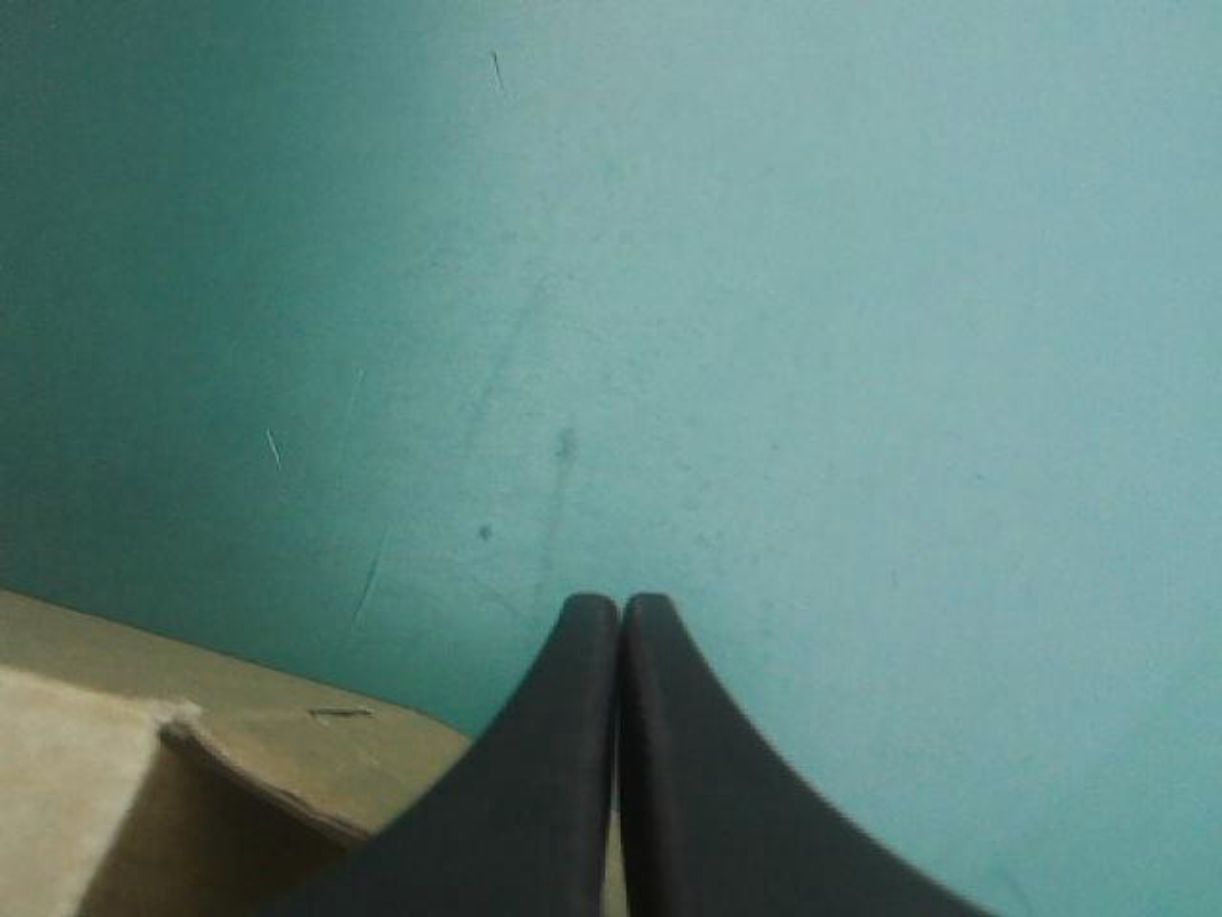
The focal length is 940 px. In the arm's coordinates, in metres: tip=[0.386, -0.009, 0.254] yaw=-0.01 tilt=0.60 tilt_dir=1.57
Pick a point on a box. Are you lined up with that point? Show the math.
Box: at (113, 803)
Going straight down, the gripper lands at: (609, 648)
Offset right in the picture ≈ -0.064 m
Offset up in the picture ≈ -0.018 m
Picture right, in the arm's axes = (cos(yaw), sin(yaw)) = (cos(-0.01), sin(-0.01)) = (1.000, -0.010)
Picture up, in the arm's axes = (-sin(yaw), cos(yaw)) = (0.010, 1.000)
Move = offset right × picture right + offset up × picture up = -0.064 × (1.000, -0.010) + (-0.018) × (0.010, 1.000) = (-0.064, -0.017) m
Goal = tip + move = (0.386, -0.009) + (-0.064, -0.017) = (0.322, -0.026) m
Distance to move = √((-0.064)² + (-0.017)²) = 0.066 m
Lined up (within 0.02 m)? 0.066 ≥ 0.02, so no
